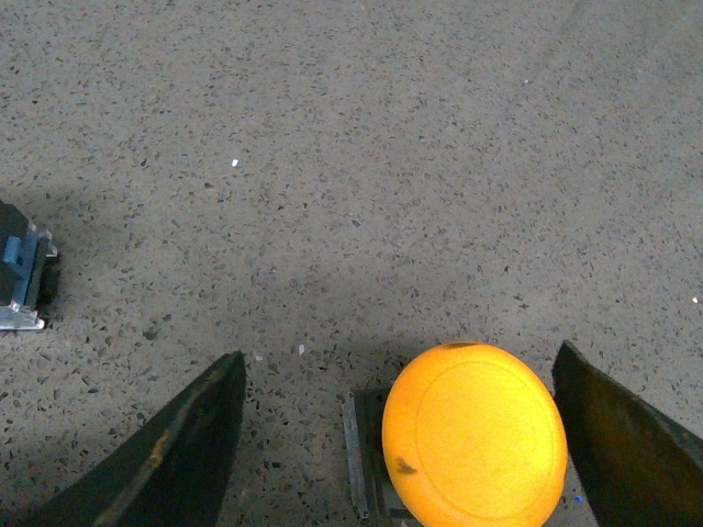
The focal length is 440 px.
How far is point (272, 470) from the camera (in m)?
0.141
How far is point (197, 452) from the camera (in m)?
0.076
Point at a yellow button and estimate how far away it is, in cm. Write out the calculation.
Pixel: (475, 437)
Opposite edges: (381, 434), (565, 434)
Size in the image = 565 - 381 = 184 px
True size ≈ 3.7 cm
Depth = focal length × true size / size in the image = 440 × 3.7 / 184 = 8.8 cm
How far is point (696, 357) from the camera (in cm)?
19.4
